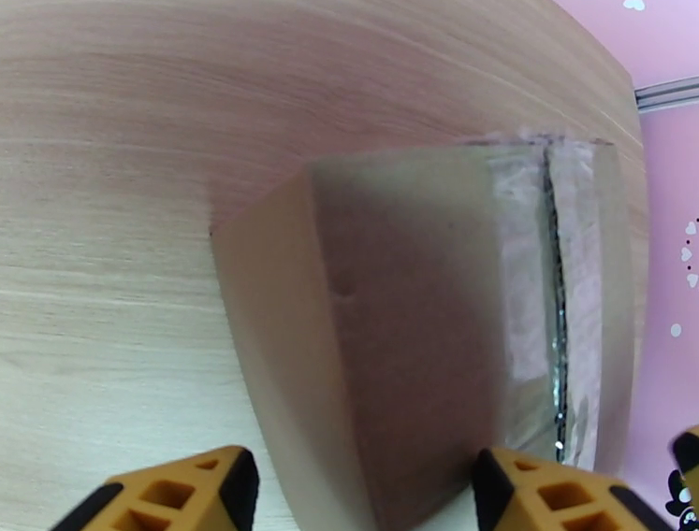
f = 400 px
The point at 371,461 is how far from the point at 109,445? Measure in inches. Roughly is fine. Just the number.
8
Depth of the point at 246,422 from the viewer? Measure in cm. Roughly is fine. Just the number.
22
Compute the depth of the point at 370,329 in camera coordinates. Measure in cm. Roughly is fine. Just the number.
8
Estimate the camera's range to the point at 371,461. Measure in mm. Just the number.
77
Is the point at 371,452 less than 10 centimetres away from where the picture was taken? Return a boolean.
true
